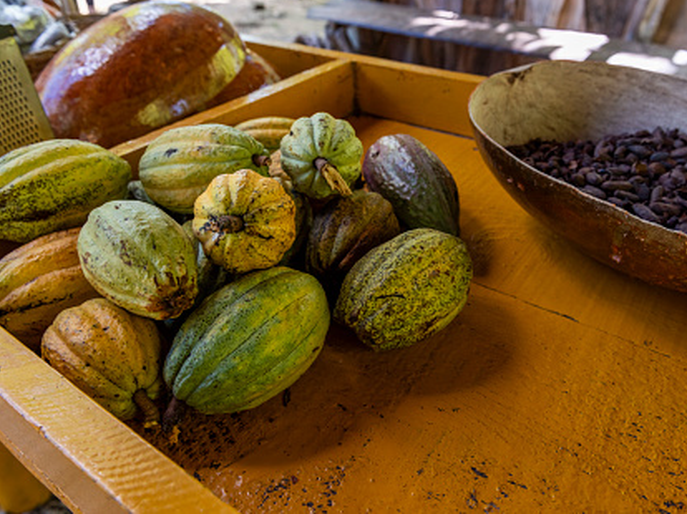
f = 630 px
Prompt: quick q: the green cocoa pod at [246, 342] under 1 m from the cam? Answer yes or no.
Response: Yes.

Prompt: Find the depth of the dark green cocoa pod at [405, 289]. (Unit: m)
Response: About 0.569 m.

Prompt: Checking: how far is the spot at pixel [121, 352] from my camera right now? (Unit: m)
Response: About 0.509 m.

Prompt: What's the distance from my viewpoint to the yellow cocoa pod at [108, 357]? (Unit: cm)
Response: About 50.5 cm.

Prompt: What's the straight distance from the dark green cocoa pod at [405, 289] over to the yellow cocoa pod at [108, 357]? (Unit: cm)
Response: About 25.7 cm.

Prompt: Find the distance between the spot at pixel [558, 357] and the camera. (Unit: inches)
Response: About 24.2 in.

